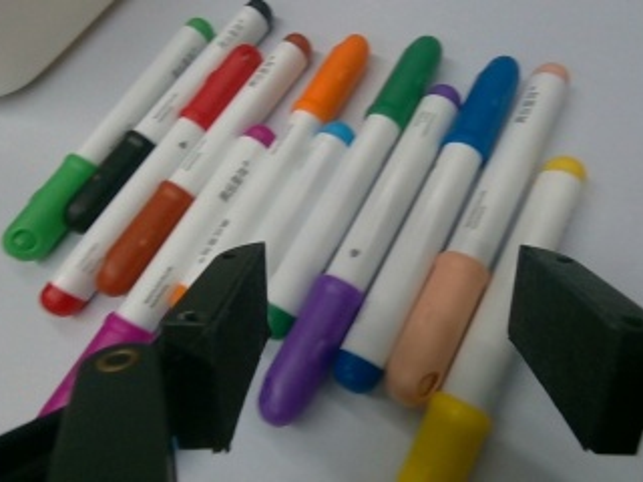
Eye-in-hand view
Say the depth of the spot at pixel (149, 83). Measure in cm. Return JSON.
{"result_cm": 21.0}
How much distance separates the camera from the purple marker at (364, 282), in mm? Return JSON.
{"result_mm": 141}
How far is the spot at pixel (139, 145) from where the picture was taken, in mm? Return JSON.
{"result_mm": 187}
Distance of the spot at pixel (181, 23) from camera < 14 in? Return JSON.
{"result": true}
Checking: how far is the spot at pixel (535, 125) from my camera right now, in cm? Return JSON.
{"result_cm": 15.1}
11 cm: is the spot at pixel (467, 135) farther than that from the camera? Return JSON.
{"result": true}
